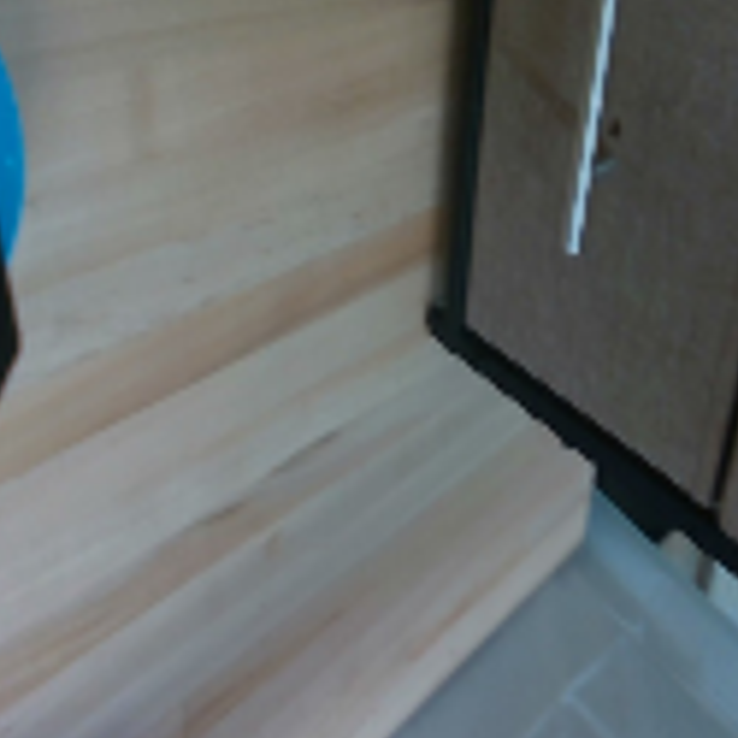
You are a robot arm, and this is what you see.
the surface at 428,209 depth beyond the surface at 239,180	0.12 m
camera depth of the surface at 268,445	0.50 m
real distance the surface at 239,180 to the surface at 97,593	0.21 m
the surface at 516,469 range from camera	0.75 m
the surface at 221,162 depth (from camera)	0.42 m
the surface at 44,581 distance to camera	0.42 m
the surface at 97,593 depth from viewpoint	0.44 m
